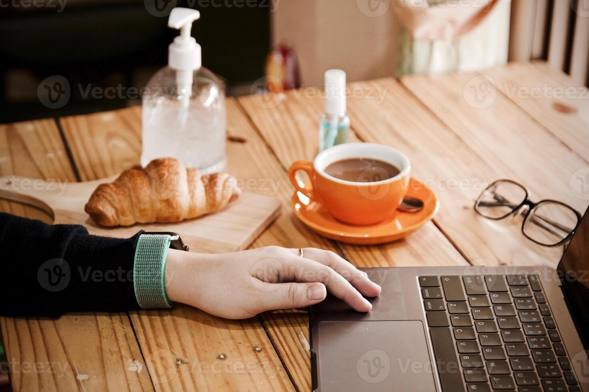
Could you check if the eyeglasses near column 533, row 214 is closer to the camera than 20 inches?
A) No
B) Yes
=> A
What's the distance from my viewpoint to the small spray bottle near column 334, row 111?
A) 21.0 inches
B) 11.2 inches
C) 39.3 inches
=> C
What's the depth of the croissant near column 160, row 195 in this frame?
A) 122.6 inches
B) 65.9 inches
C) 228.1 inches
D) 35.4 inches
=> D
